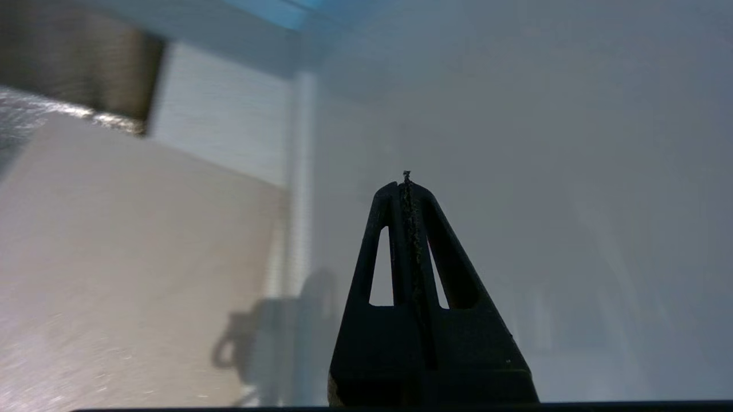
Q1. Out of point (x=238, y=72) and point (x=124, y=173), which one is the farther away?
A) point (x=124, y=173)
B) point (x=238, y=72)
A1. B

